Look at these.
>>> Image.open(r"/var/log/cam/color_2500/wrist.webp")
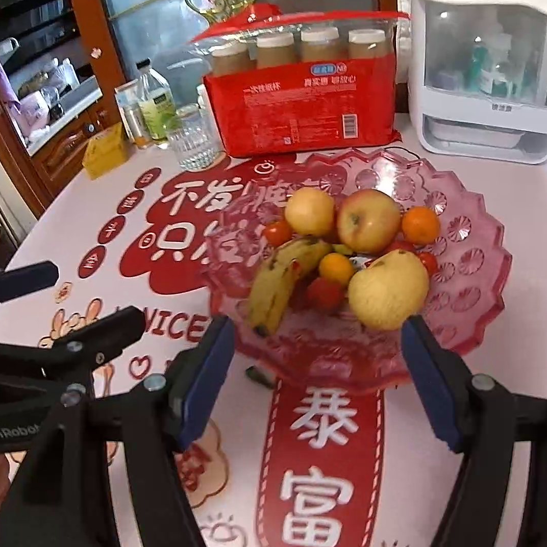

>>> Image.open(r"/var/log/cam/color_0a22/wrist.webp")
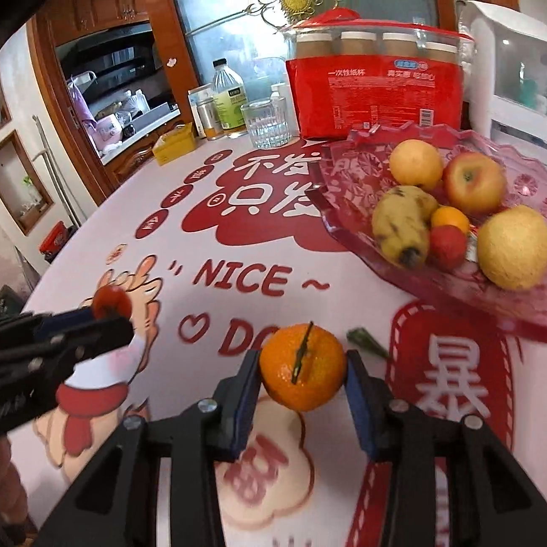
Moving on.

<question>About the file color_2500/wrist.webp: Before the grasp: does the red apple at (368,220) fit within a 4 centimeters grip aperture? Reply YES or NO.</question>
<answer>NO</answer>
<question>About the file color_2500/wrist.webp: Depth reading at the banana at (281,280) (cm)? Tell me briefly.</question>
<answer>The depth at the banana at (281,280) is 25.3 centimeters.</answer>
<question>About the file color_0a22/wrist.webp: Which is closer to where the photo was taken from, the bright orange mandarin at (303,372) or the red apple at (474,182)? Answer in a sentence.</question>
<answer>Depth-wise, of the bright orange mandarin at (303,372) and the red apple at (474,182), the nearer is the bright orange mandarin.</answer>
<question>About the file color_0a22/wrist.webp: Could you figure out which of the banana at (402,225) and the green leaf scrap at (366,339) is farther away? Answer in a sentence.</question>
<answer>Of the banana at (402,225) and the green leaf scrap at (366,339), the one with the larger depth is the green leaf scrap.</answer>
